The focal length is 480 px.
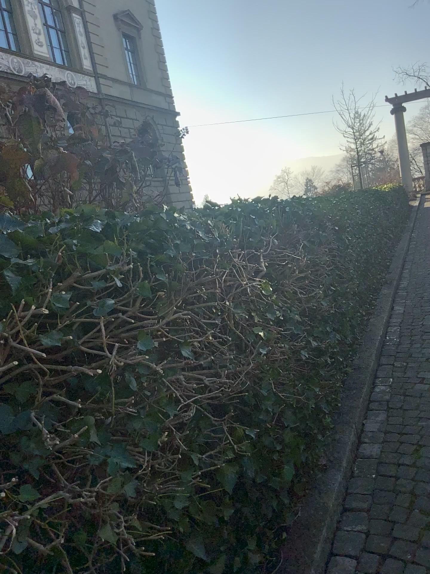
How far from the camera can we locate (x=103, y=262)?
143 centimetres

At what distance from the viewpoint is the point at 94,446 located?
3.84 ft

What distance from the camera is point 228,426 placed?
170 cm

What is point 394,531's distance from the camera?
81.8 inches

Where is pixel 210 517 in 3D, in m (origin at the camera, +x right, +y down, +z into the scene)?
(-0.01, 0.72, 1.45)

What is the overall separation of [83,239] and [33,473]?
669 millimetres

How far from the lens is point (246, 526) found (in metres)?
1.67

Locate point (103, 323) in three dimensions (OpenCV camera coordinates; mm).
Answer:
(-325, 123, 1392)

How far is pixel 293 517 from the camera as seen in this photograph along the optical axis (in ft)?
6.90

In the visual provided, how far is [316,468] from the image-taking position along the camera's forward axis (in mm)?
2389

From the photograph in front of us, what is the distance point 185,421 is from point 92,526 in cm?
49

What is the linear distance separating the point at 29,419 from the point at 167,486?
0.45 meters

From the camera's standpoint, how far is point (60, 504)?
104 centimetres

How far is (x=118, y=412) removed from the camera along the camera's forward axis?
1258 mm

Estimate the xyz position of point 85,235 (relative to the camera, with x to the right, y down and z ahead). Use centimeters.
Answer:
(-39, -14, 144)

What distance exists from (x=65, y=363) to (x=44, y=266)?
265 millimetres
